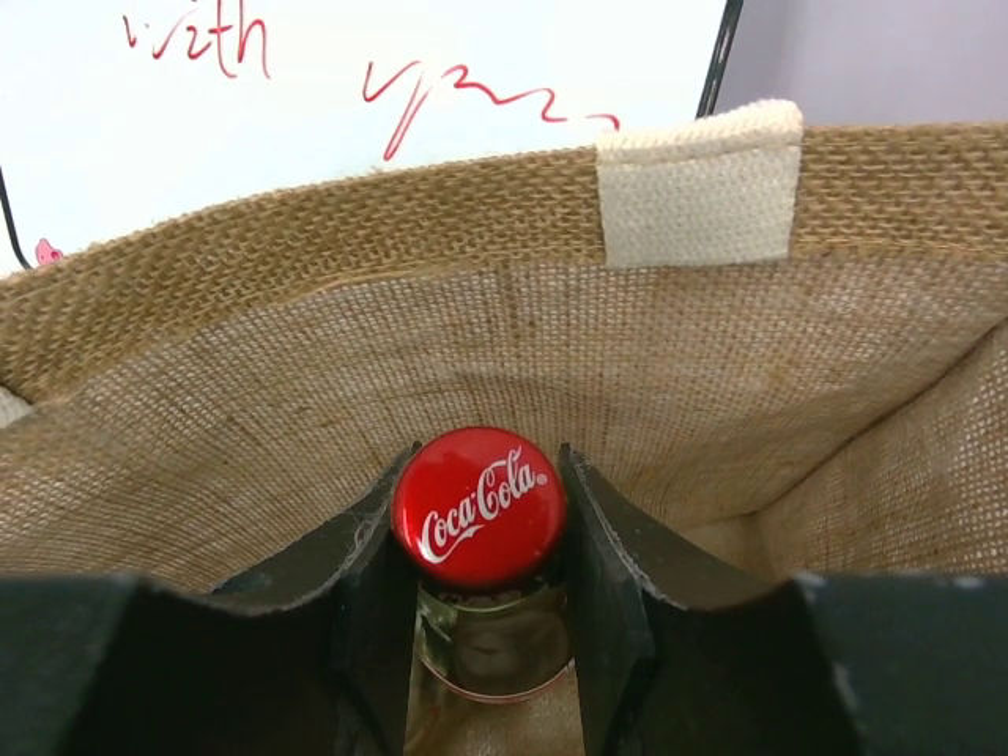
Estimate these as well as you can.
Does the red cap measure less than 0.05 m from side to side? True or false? true
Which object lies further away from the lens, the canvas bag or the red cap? the canvas bag
